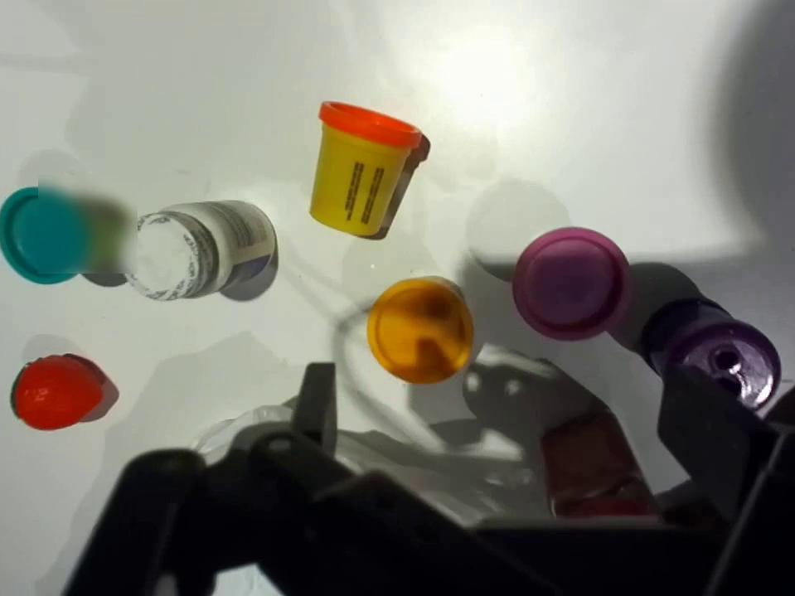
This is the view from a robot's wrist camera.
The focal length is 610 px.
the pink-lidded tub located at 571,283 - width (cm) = 5.2
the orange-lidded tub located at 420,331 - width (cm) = 5.1
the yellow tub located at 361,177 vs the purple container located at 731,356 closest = purple container
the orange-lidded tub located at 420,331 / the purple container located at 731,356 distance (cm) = 13.2
